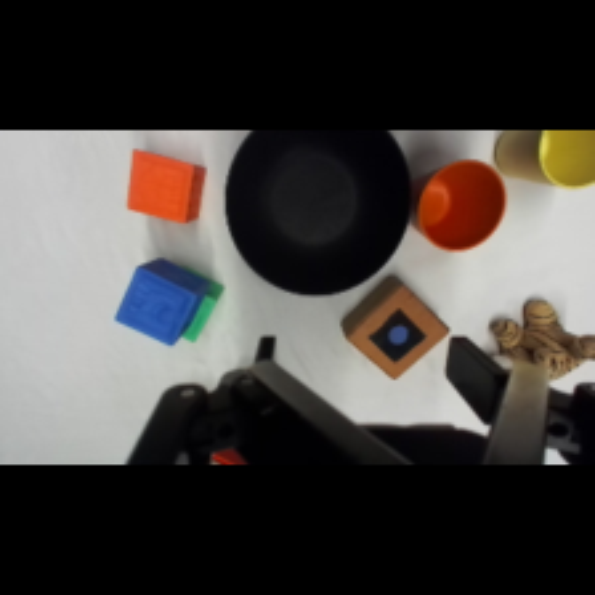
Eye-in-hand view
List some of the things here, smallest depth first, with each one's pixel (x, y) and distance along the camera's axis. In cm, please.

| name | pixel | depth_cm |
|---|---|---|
| blue block | [160, 301] | 28.3 |
| orange block | [160, 187] | 30.0 |
| yellow cup | [561, 158] | 32.8 |
| orange cup | [460, 205] | 34.3 |
| black bowl | [309, 211] | 36.0 |
| green block | [216, 290] | 36.1 |
| brown wooden block | [391, 328] | 36.9 |
| ginger root | [543, 341] | 38.6 |

